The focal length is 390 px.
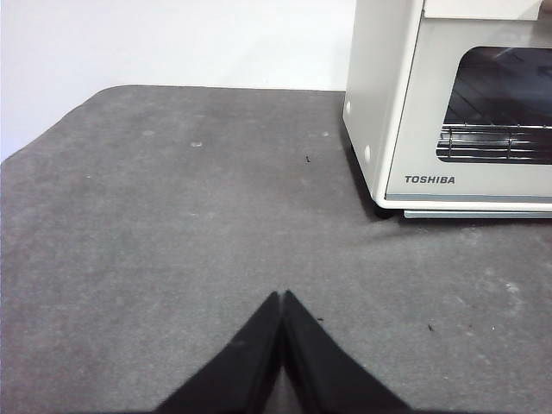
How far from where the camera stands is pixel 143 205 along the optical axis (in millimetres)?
391

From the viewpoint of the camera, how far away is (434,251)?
338mm

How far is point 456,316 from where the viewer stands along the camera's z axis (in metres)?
0.28

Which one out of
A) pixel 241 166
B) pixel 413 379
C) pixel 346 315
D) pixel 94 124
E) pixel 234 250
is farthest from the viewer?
pixel 94 124

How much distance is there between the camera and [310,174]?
453 mm

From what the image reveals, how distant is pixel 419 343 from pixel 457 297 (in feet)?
0.19

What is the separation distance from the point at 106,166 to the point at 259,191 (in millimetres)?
189

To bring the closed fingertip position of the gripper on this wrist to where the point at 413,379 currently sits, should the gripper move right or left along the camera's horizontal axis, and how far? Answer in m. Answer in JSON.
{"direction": "right", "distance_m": 0.078}

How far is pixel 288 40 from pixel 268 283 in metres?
0.52

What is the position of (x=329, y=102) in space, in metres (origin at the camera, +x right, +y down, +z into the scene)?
(0.081, -0.182, 0.674)

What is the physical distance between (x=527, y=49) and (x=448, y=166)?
0.319 ft

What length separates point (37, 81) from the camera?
2.320 ft

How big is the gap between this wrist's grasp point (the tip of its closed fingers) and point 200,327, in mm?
162

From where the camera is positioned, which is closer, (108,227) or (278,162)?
(108,227)

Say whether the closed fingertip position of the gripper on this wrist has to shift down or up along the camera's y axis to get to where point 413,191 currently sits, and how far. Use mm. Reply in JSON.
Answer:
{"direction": "up", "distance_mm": 43}

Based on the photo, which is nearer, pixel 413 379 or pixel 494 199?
pixel 413 379

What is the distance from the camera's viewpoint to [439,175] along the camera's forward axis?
1.081 ft

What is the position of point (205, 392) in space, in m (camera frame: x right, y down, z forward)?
(-0.014, 0.034, 0.073)

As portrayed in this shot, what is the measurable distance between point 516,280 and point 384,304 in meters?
0.11

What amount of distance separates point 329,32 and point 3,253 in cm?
58.5

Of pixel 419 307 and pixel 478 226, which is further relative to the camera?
pixel 478 226

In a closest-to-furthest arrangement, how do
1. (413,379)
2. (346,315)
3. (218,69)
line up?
(413,379), (346,315), (218,69)

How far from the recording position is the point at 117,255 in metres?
0.33

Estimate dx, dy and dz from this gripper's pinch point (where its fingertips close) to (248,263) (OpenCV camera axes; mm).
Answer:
(-29, 16, 198)

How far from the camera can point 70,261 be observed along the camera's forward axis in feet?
1.05

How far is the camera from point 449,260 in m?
0.33

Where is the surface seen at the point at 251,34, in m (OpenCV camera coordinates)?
(-0.054, -0.300, 0.678)
